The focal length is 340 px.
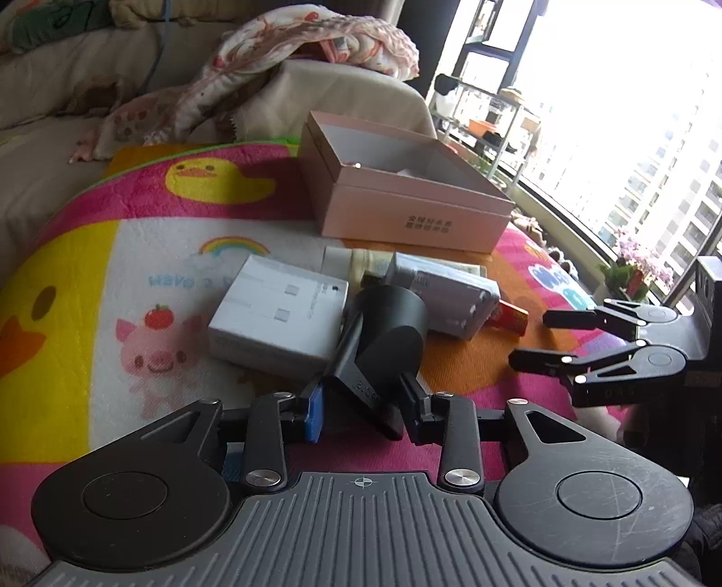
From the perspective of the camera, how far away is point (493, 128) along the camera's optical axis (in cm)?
208.2

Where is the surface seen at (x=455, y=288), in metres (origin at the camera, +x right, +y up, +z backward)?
(0.061, 0.007, -0.212)

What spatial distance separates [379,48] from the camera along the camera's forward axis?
470mm

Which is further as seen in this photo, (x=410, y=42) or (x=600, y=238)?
(x=600, y=238)

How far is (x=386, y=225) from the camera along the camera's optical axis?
302mm

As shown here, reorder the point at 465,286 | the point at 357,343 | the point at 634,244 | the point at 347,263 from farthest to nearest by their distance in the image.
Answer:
1. the point at 634,244
2. the point at 347,263
3. the point at 465,286
4. the point at 357,343

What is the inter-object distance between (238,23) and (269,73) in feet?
1.909

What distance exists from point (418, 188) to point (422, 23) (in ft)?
3.314

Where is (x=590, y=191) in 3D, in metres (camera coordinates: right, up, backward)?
(1.696, 0.790, -1.988)

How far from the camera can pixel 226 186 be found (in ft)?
1.038

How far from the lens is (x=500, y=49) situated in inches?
83.28

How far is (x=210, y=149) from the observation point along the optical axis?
1.234ft

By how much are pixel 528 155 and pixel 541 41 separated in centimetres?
112.4

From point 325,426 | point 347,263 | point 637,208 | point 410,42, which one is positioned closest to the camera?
point 325,426

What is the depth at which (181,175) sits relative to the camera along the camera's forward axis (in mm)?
307

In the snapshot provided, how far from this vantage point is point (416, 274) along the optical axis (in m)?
0.208

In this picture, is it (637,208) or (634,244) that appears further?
(637,208)

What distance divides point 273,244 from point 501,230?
0.240 meters

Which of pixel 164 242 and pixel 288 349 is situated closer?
pixel 288 349

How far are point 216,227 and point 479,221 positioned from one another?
0.828 ft

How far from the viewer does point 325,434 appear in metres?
0.159

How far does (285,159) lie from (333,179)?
177mm

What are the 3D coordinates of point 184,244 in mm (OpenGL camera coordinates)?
(-134, 41, -228)
